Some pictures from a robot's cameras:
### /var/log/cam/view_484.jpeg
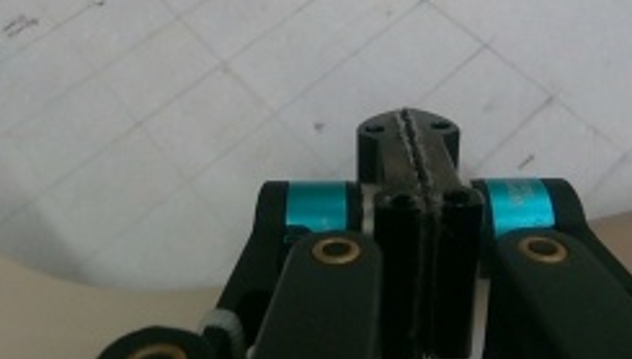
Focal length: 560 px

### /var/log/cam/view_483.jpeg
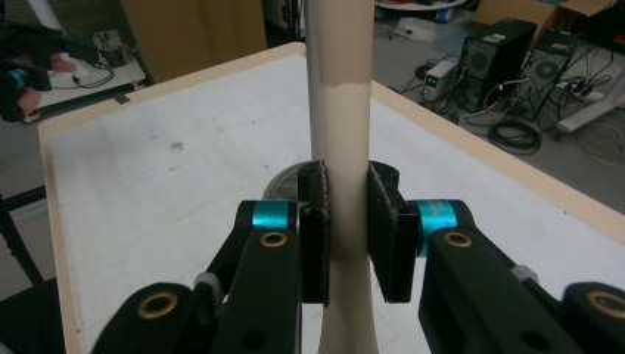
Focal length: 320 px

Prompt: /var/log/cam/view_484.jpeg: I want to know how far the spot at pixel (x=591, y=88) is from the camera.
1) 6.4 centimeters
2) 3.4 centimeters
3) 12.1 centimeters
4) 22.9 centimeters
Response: 3) 12.1 centimeters

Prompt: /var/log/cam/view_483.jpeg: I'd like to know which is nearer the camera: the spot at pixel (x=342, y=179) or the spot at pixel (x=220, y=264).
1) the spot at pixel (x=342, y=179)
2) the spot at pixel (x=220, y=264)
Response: 2) the spot at pixel (x=220, y=264)

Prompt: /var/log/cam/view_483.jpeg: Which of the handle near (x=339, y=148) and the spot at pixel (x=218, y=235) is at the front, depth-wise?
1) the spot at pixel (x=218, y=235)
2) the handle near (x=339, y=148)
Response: 2) the handle near (x=339, y=148)

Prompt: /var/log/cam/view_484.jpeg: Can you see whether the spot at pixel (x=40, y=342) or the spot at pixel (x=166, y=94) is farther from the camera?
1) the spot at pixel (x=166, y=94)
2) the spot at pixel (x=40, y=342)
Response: 1) the spot at pixel (x=166, y=94)

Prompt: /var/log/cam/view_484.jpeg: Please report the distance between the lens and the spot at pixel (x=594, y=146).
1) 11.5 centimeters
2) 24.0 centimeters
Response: 1) 11.5 centimeters

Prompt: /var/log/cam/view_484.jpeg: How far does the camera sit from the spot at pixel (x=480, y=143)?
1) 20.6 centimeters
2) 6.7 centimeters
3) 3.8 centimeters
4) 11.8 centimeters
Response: 4) 11.8 centimeters

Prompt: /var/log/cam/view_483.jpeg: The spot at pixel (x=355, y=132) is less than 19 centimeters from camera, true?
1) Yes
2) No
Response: 1) Yes

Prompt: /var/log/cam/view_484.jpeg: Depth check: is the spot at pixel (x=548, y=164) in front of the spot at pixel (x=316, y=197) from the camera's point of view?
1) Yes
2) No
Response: 2) No

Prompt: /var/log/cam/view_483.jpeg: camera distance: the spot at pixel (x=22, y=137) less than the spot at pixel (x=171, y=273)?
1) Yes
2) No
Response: 2) No

